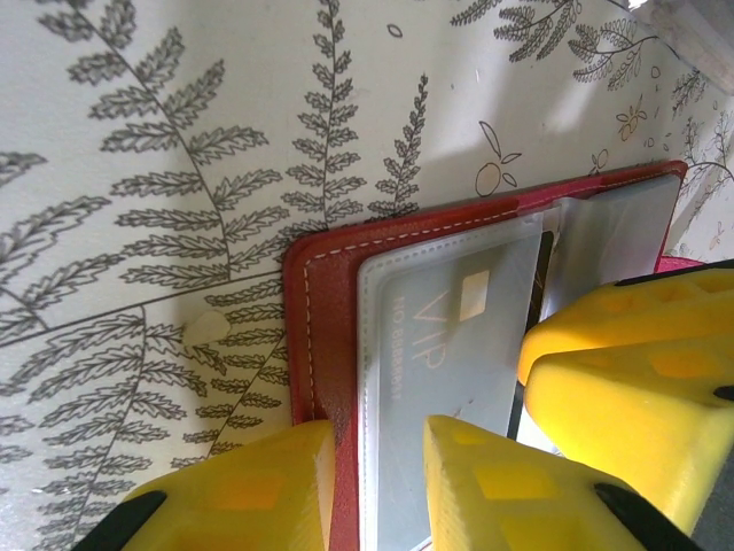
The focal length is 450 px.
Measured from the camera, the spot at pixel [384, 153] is 8.1 cm away.
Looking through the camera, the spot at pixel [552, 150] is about 11.3 cm away.
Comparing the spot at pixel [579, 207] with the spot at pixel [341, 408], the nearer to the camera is the spot at pixel [341, 408].
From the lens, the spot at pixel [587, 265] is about 13.1 cm away.
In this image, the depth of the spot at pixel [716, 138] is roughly 18.3 cm.
